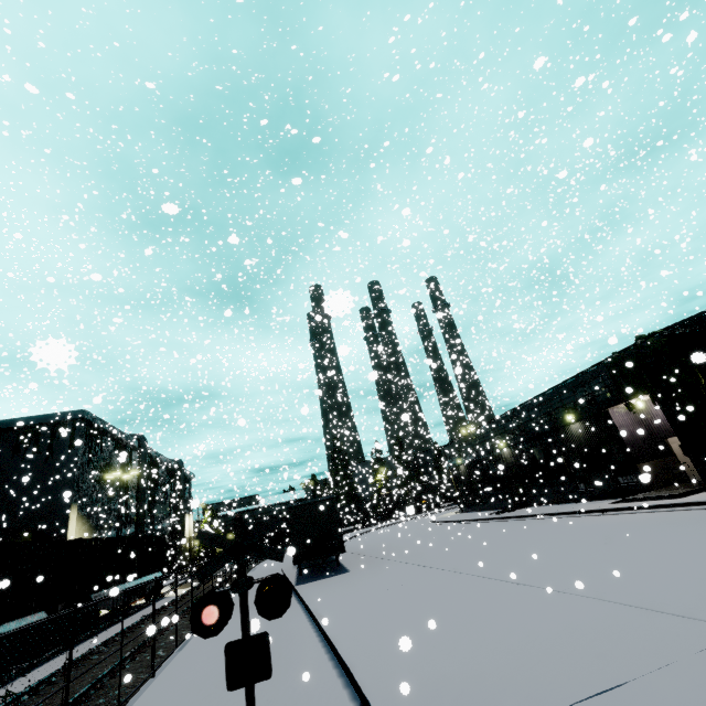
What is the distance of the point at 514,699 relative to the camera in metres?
4.49

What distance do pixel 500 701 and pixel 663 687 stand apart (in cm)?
186

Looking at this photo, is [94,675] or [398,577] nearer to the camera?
[94,675]

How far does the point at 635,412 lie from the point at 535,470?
10.9m

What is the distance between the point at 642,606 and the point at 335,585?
1188 centimetres

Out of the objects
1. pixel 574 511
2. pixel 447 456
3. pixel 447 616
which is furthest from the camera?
pixel 447 456

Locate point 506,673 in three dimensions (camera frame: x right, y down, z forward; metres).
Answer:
(2.25, 4.70, 5.17)

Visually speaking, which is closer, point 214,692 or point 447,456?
point 214,692

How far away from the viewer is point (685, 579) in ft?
25.7

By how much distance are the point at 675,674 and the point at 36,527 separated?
38.4m

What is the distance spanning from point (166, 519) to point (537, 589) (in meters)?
56.7

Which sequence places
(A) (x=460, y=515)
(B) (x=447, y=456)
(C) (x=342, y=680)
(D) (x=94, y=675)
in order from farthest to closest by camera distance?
(B) (x=447, y=456), (A) (x=460, y=515), (D) (x=94, y=675), (C) (x=342, y=680)

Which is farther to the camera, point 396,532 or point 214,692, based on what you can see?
point 396,532

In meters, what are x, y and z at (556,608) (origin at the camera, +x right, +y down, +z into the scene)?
(4.11, 5.15, 7.12)

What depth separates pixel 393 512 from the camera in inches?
2739

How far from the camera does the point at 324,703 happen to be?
257 inches

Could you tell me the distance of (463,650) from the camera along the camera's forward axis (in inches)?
245

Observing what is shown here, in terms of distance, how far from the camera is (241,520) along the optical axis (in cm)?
439

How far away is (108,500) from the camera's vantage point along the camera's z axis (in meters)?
35.5

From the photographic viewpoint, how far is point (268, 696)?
23.2ft

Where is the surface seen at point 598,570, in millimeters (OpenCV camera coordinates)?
(6850, 6080, 9852)

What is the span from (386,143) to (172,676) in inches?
577

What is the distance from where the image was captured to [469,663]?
5.70 meters
